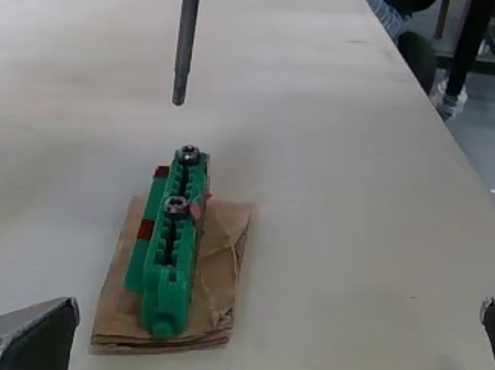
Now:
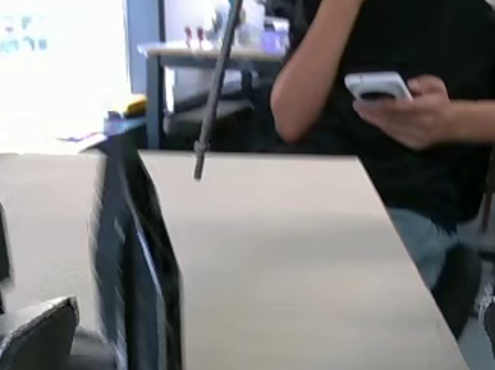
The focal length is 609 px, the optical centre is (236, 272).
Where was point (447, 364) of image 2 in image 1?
[397, 96]
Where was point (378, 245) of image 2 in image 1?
out of view
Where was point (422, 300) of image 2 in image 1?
[367, 27]
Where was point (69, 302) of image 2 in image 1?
on the gripper
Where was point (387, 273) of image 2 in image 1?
out of view
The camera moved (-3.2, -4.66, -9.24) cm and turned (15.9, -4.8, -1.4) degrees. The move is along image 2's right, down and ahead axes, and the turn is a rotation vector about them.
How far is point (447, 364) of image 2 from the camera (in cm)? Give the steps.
In image 1: (397, 96)
Lens distortion: small
Without the rotation = (397, 96) rotated by (-15.9, 4.8, 1.4) degrees = (448, 272)
Disparity in y = 272 − 364 = -92 px
Pixels from centre = 272 − 272 = 0 px
Depth = (focal length × move down − pixels from centre × move ahead) ÷ disparity = (609 × (-4.66) − 0 × (-9.24)) ÷ (-92) = (-2837.94 − 0) ÷ (-92) = -2837.94 ÷ (-92) = 30.8 cm
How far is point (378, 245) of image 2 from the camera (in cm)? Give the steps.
In image 1: out of view, so can't triangulate
Depth by eye ≈ 45.0 cm
